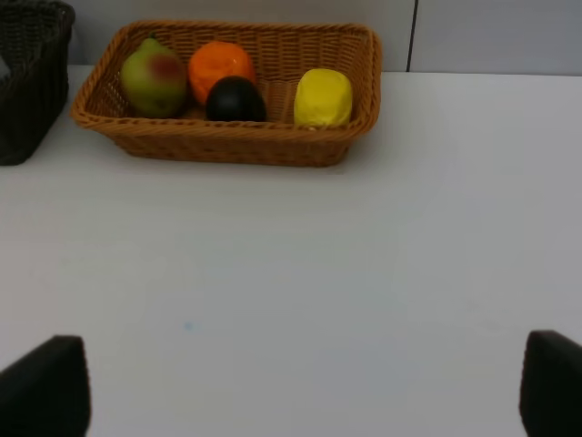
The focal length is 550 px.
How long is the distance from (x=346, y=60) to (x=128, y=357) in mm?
396

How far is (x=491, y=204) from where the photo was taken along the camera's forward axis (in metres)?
0.51

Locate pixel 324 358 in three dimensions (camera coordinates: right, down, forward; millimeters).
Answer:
(25, 101, 409)

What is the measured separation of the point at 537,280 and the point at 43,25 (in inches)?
22.64

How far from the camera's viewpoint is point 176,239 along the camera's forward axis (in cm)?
49.6

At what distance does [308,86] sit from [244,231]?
0.500ft

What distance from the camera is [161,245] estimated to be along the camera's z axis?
1.618ft

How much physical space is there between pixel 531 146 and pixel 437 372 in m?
0.28

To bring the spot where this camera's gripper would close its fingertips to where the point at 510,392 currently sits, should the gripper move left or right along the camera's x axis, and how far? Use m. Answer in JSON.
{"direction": "right", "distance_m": 0.148}

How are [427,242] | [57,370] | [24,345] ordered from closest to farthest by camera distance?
[57,370]
[24,345]
[427,242]

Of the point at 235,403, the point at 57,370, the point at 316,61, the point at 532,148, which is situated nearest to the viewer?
the point at 57,370

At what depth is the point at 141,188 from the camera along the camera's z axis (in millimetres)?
546

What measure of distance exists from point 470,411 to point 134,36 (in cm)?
51.5

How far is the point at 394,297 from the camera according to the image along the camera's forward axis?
1.452ft

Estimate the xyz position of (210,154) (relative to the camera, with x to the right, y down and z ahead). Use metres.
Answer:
(-0.079, -0.067, 0.542)

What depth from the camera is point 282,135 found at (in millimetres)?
486

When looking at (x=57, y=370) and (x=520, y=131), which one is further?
(x=520, y=131)

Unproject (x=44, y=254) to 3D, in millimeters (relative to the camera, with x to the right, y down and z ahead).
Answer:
(-219, 29, 494)

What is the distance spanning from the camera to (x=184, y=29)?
0.62 metres

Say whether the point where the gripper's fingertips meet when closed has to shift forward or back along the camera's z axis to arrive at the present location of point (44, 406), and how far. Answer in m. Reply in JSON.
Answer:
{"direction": "back", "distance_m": 0.019}

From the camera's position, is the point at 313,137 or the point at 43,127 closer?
the point at 313,137

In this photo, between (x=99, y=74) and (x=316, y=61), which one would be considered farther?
(x=316, y=61)

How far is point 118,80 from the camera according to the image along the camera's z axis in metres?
0.59

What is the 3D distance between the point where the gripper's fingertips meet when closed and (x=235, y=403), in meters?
0.29

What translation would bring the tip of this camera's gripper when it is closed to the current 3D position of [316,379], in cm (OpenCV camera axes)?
(1.4, 8.3, 27.8)

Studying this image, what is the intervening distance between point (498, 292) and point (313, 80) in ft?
0.84

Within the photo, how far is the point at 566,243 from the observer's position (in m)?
0.47
